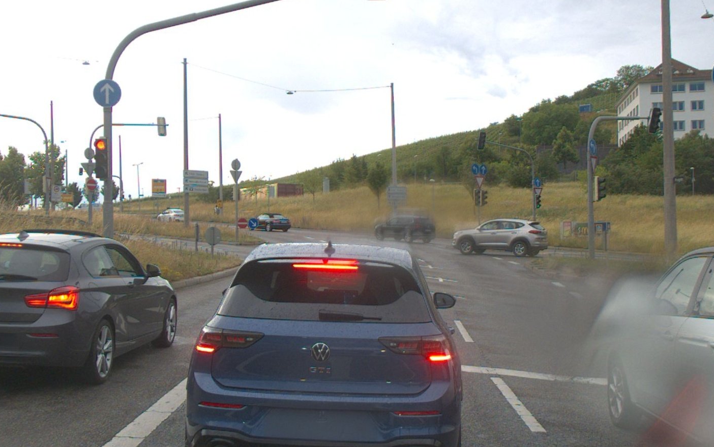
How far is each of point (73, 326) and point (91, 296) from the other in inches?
16.6

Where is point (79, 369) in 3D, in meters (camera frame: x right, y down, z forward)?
(-2.53, 1.27, 7.40)

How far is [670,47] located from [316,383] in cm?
2655

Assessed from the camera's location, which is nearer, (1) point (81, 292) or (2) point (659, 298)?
(2) point (659, 298)

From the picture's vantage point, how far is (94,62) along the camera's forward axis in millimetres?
17602

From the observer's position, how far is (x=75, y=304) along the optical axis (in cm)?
769

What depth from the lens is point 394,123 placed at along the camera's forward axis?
68.2m

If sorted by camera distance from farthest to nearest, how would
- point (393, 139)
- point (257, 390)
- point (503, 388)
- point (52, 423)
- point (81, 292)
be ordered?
point (393, 139) → point (503, 388) → point (81, 292) → point (52, 423) → point (257, 390)

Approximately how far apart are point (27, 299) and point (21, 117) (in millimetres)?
36919

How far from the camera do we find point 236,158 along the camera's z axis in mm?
47449

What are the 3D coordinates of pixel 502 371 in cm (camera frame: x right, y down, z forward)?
(172, 167, 977)

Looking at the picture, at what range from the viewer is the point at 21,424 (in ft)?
21.1

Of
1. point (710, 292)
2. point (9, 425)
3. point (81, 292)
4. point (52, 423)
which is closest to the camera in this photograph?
point (710, 292)

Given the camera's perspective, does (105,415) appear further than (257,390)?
Yes

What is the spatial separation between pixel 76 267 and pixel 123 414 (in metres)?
1.55

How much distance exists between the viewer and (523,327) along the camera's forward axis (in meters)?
14.4

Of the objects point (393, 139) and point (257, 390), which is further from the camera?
point (393, 139)

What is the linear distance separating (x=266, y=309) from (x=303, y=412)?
2.07ft

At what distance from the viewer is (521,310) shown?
17288 millimetres

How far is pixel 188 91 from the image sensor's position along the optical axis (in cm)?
5827

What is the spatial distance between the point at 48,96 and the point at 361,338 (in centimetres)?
1482

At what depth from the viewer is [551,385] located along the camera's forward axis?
29.4 feet

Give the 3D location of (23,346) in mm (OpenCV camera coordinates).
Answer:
(-3026, 1060, 7366)
